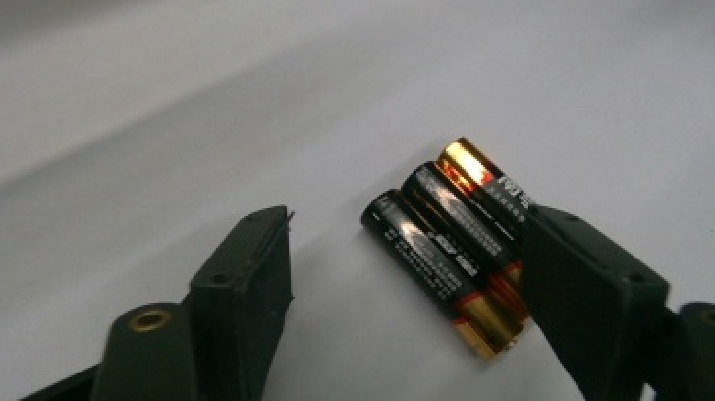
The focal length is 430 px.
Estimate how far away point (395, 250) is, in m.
0.116
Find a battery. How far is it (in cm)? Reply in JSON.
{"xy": [486, 323], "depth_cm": 10.8}
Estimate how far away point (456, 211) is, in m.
0.119
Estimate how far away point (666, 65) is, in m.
0.172
